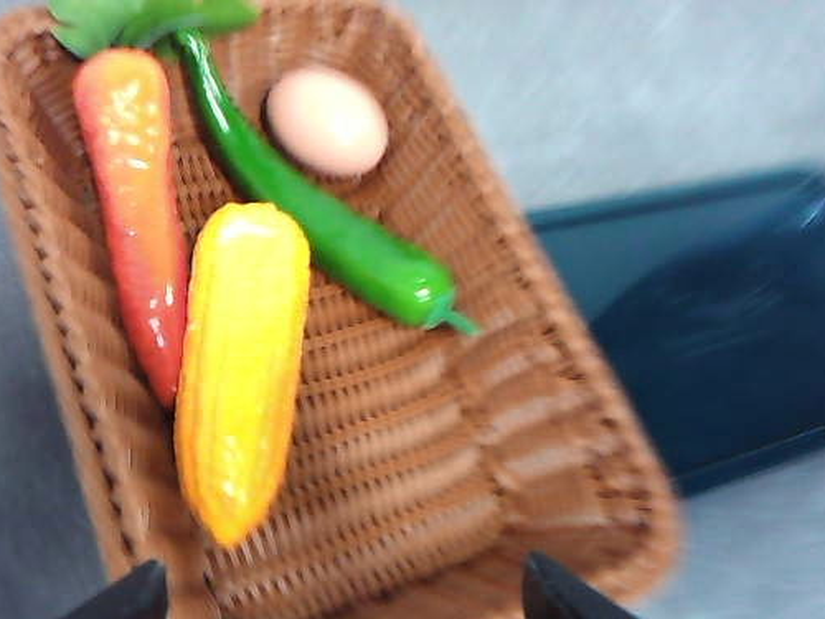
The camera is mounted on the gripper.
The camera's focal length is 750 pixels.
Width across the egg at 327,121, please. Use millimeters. I'd say 61 mm.
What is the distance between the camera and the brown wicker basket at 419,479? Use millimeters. About 323 mm from the camera.
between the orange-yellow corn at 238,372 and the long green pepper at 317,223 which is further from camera The long green pepper, I'd say.
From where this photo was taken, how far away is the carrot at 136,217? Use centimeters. 29.0 cm.
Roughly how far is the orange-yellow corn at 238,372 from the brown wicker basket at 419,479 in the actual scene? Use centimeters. It's about 9.8 cm.
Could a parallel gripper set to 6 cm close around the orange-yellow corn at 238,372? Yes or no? yes
